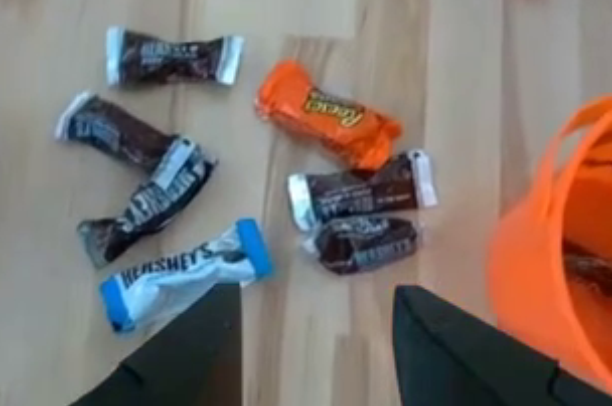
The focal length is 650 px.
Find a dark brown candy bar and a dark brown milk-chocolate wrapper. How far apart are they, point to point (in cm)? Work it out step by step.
Dark brown candy bar: at (357, 244), depth: about 34.0 cm
Dark brown milk-chocolate wrapper: at (391, 189), depth: about 35.7 cm
Offset in the image plane: about 3.5 cm
Depth offset = 35.7 - 34.0 = 1.7 cm
Total distance = sqrt(offset in the image plane^2 + depth offset^2) = sqrt(3.5^2 + 1.7^2) = 3.9 cm
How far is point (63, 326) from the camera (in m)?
0.346
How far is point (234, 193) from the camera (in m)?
0.361
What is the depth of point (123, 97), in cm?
36.7
